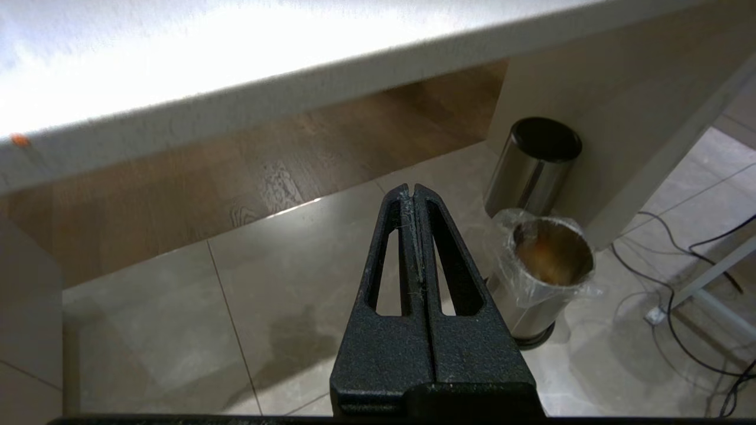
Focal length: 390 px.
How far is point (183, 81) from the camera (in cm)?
26.9
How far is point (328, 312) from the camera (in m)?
1.078
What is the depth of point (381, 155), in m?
1.534
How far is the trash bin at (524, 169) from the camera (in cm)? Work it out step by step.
True size ≈ 19.5 cm
Endpoints: (499, 159), (562, 184)
Size in the image = sqrt((562 - 499)^2 + (184 - 159)^2) = 68 px
Distance = focal length * true size / size in the image = 390 * 19.5 / 68 = 111.8 cm
